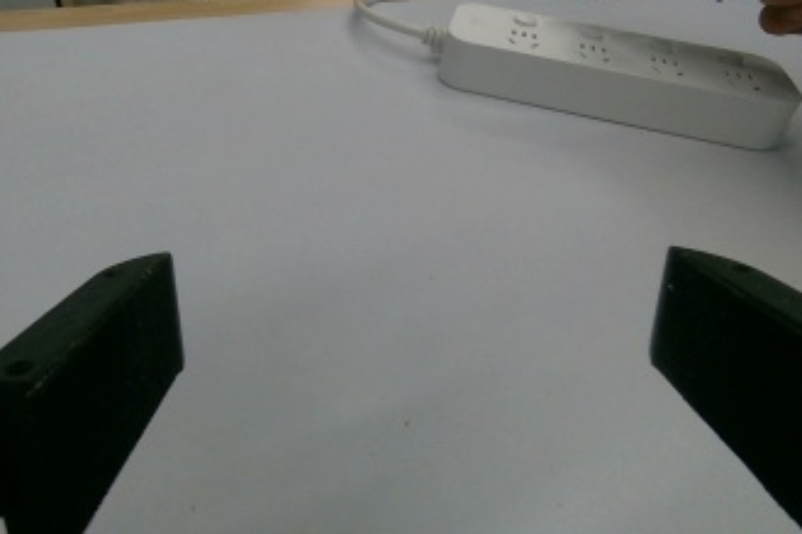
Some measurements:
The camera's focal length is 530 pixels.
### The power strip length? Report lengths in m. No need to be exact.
approx. 0.20 metres

